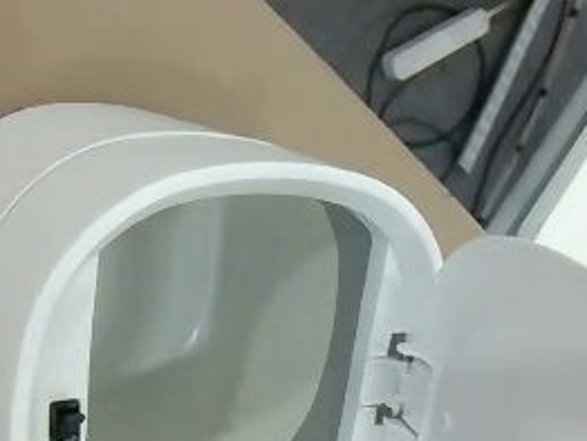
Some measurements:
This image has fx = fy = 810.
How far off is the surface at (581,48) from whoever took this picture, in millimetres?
roughly 1831mm
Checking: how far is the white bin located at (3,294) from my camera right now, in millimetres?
roughly 188mm
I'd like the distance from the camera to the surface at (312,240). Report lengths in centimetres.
roughly 28.6cm
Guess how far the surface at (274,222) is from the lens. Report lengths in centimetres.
roughly 29.6cm
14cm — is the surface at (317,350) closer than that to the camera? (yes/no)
no
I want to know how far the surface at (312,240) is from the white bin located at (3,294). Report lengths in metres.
roughly 0.125m
